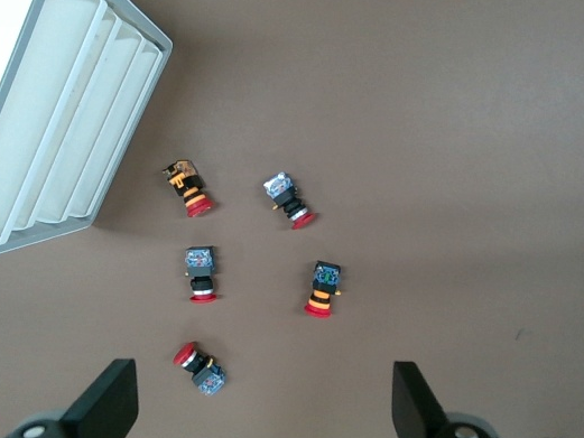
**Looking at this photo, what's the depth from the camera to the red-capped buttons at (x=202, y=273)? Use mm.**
610 millimetres

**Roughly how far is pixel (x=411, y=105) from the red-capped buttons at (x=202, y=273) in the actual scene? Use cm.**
37.5 centimetres

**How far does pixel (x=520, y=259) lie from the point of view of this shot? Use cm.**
62.7 centimetres

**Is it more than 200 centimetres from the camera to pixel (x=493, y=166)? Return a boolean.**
False

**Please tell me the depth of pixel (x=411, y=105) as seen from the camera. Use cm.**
60.3 centimetres

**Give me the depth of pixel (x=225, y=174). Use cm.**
61.8 centimetres

